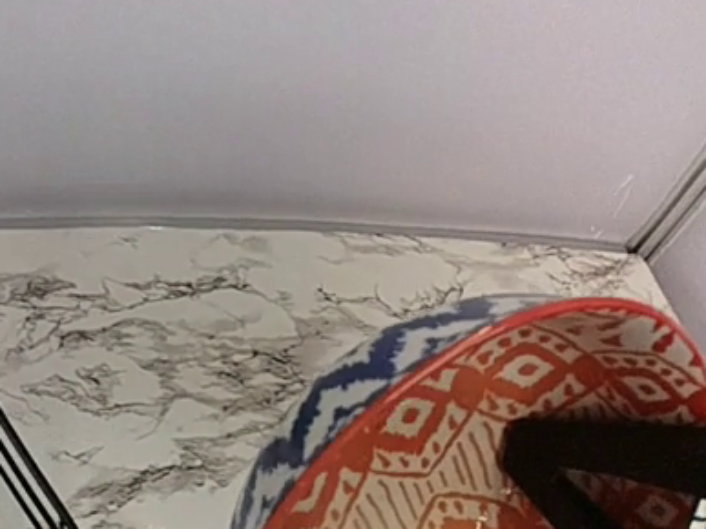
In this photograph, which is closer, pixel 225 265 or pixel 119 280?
pixel 119 280

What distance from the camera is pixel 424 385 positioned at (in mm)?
147

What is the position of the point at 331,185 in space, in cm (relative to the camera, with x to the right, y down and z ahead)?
(-2.0, -7.4, 57.3)

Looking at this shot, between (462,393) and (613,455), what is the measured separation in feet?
0.135

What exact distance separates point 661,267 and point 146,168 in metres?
0.652

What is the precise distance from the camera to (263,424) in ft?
1.381

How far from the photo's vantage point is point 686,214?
0.722 m

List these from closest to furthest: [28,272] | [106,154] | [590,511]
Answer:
[590,511], [28,272], [106,154]

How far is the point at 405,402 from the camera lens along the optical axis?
0.146 metres

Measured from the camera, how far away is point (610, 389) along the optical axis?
139 millimetres

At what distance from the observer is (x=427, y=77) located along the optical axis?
1.670 ft

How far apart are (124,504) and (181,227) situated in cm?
25.7

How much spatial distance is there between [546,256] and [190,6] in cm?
45.9

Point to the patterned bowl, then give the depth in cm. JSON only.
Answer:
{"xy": [471, 528], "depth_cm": 15.6}

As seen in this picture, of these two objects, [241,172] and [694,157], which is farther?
[694,157]

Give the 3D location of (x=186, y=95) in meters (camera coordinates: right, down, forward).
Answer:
(-0.126, -0.134, 0.458)

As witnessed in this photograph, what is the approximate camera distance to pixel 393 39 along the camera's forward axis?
47.2 cm

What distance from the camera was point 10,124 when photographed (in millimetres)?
421
